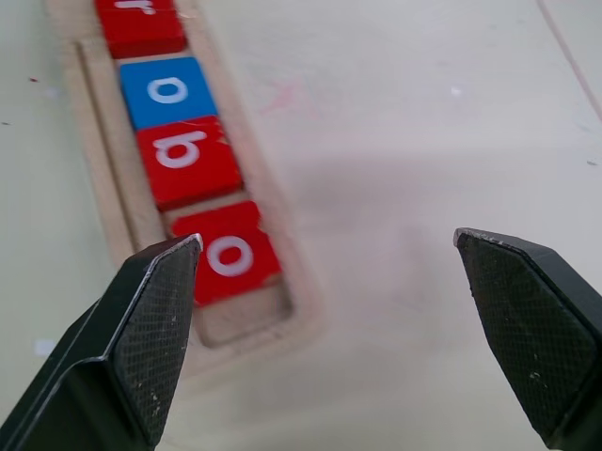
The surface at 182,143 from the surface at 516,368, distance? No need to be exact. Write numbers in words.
Twelve centimetres.
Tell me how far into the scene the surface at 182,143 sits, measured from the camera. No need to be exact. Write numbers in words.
Thirteen centimetres.
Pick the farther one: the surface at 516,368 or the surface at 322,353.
The surface at 322,353.
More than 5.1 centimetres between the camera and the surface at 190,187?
Yes.
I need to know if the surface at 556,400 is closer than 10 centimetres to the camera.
Yes.
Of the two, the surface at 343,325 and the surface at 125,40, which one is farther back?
The surface at 125,40.
